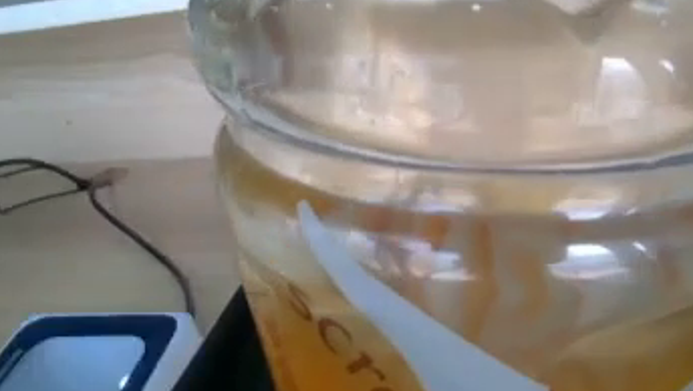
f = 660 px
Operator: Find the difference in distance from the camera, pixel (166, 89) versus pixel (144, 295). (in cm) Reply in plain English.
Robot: Roughly 16.8cm farther from the camera.
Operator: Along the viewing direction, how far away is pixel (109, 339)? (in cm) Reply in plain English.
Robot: It's about 28.7cm away.
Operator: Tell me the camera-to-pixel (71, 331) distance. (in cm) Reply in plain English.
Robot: Estimated at 29.7cm.
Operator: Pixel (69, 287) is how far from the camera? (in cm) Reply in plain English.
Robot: It's 45.8cm away.
